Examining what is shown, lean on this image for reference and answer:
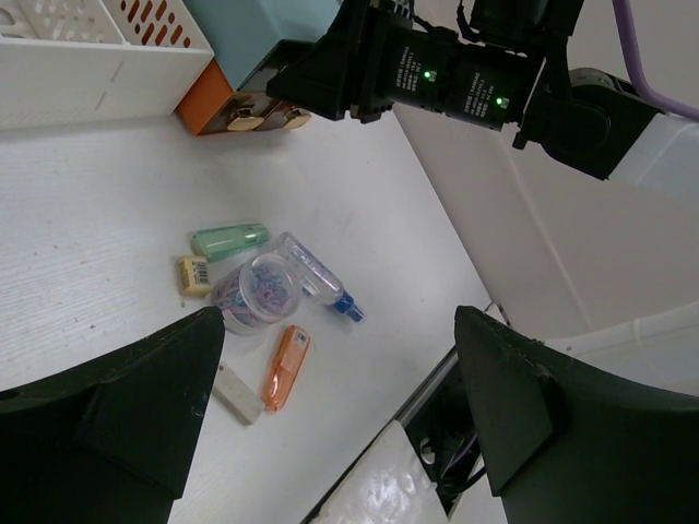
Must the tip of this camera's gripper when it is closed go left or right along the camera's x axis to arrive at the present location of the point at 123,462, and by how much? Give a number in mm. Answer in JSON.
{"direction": "left", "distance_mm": 40}

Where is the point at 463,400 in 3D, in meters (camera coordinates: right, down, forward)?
(0.139, 0.165, 0.534)

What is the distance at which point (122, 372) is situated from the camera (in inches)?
3.44

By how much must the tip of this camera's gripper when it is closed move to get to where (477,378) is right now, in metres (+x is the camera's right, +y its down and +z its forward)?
(0.042, 0.016, -0.027)

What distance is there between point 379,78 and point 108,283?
0.26 metres

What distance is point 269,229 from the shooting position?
0.46 metres

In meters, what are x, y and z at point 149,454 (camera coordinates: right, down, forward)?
(-0.046, 0.042, 0.096)

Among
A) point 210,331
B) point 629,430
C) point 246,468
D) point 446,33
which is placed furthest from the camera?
point 246,468

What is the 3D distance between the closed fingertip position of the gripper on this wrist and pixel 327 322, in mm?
323

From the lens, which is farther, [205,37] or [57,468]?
[205,37]

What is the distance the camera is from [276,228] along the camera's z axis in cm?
46.6

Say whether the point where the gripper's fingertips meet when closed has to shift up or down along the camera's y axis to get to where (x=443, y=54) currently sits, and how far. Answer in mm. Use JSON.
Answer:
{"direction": "up", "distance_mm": 173}

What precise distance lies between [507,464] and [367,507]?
0.36 meters

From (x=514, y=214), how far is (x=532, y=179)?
0.07 meters

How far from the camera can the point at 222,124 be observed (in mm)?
429

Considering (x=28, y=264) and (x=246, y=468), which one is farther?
(x=246, y=468)

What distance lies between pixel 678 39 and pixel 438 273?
1.472 ft

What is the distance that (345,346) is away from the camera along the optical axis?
47.5cm

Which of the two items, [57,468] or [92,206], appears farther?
[92,206]

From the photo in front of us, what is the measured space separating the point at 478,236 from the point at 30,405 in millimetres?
792

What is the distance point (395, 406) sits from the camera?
1.637 ft

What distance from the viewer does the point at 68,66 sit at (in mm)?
281

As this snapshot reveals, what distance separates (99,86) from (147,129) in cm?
7.4

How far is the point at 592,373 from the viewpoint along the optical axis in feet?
0.28

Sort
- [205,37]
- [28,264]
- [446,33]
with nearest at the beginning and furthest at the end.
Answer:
[28,264] < [446,33] < [205,37]

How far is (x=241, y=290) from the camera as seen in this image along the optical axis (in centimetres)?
34.6

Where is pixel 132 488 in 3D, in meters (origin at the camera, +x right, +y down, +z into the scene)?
(-0.046, 0.046, 0.089)
